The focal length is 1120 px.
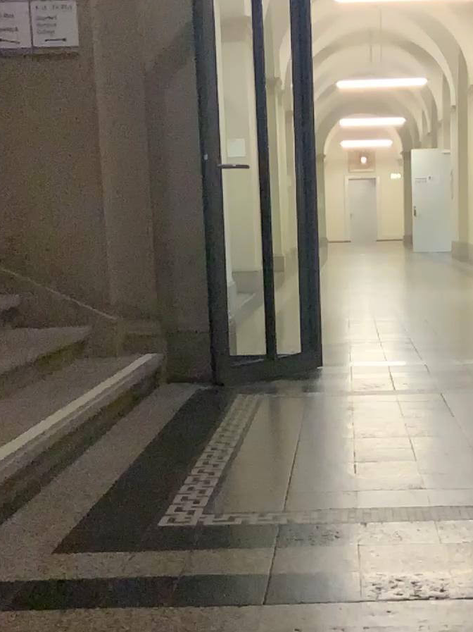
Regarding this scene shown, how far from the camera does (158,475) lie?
350 cm

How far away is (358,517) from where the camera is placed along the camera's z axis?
9.54ft

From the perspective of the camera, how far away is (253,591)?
236 centimetres

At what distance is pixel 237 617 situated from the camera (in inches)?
87.0

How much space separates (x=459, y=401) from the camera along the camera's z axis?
4546 mm

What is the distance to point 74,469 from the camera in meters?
3.56

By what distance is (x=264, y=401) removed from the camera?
15.8 ft
